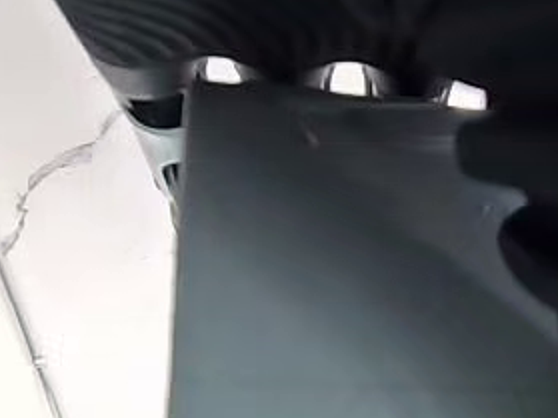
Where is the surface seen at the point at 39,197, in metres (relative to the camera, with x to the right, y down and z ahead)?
(-0.245, -0.008, 0.710)

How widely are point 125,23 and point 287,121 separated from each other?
0.086 feet

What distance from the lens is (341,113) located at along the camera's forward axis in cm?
8.6

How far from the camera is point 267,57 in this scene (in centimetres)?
9.3

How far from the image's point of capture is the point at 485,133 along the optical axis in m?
0.065

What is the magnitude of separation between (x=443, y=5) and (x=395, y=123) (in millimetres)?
23

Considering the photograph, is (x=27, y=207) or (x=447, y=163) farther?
(x=27, y=207)

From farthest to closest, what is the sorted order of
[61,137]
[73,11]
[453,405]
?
[61,137] > [73,11] > [453,405]

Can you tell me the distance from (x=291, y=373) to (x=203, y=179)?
0.028 m

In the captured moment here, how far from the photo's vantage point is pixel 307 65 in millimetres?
94

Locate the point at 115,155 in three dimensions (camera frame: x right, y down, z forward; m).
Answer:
(-0.171, -0.055, 0.723)

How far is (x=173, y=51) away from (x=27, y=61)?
25.14 inches

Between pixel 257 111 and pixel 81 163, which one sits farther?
pixel 81 163

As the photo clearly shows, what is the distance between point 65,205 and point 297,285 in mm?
682

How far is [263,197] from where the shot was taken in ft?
0.264

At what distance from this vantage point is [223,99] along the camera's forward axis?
3.53 inches

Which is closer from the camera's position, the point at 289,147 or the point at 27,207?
the point at 289,147

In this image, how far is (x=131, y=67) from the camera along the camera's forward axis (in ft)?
0.339

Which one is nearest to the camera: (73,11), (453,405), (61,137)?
(453,405)

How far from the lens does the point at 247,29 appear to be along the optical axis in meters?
0.089

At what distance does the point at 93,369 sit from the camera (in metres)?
0.782

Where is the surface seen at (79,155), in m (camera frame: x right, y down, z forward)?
(-0.205, -0.053, 0.713)
